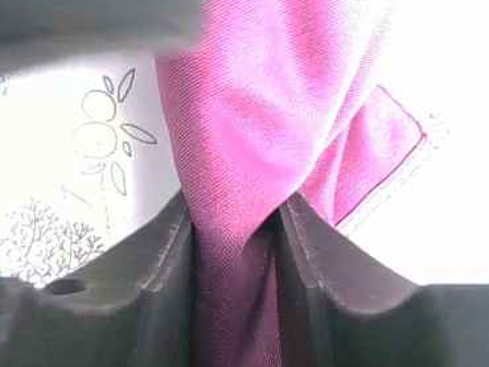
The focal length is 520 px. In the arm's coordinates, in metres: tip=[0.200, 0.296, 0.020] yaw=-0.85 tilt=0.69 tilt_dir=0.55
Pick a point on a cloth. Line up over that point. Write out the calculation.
Cloth: pixel (279, 111)
Spot straight below the gripper: (238, 191)
Offset right in the picture ≈ 0.007 m
Offset up in the picture ≈ 0.027 m
Picture right, in the arm's axes = (cos(yaw), sin(yaw)) = (cos(-0.85), sin(-0.85)) = (0.660, -0.751)
Picture up, in the arm's axes = (-sin(yaw), cos(yaw)) = (0.751, 0.660)
Move = offset right · picture right + offset up · picture up = 0.007 · (0.660, -0.751) + 0.027 · (0.751, 0.660) = (0.025, 0.013) m
Target = tip + move = (0.200, 0.296) + (0.025, 0.013) = (0.225, 0.309) m
Length of the move = √(0.025² + 0.013²) = 0.028 m
Lined up already (within 0.02 m)? 0.028 ≥ 0.02, so no
